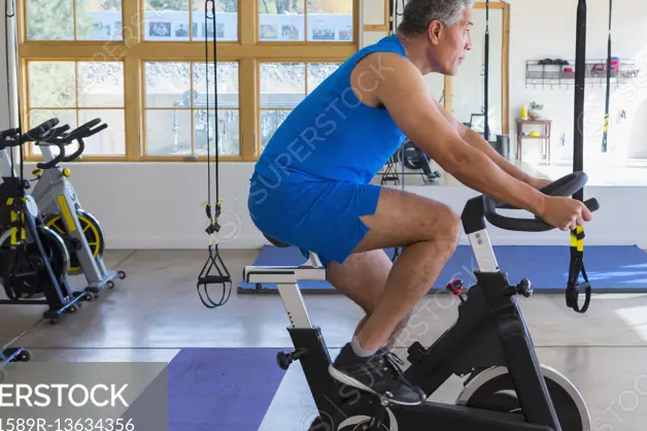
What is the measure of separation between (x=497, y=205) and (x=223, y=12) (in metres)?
5.18

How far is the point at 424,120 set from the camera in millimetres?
2538

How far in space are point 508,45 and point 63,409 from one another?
15.3 ft

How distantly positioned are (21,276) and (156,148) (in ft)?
7.58

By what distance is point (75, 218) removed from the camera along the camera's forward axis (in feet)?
19.5

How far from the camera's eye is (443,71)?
283 cm

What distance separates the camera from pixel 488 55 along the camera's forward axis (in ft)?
22.9

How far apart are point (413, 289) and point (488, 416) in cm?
46

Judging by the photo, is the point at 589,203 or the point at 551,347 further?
the point at 551,347

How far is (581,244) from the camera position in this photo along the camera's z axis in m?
4.09

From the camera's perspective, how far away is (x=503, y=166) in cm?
301

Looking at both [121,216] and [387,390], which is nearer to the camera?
[387,390]

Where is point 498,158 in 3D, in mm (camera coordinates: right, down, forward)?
(625, -204, 3047)

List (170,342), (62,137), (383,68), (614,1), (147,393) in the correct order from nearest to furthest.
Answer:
1. (383,68)
2. (147,393)
3. (170,342)
4. (62,137)
5. (614,1)

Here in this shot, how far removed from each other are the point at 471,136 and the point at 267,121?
4595mm

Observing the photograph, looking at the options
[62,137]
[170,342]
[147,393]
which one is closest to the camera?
[147,393]

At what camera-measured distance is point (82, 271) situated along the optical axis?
6.08m

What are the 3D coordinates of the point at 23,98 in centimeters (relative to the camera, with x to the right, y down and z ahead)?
(-255, -100, 755)

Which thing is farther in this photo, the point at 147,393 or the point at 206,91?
the point at 206,91

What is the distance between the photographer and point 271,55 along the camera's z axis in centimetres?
735

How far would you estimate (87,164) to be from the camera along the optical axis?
294 inches

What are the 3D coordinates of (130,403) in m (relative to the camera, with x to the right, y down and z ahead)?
(-0.86, 0.84, 4.01)

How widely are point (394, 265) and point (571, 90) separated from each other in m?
5.07
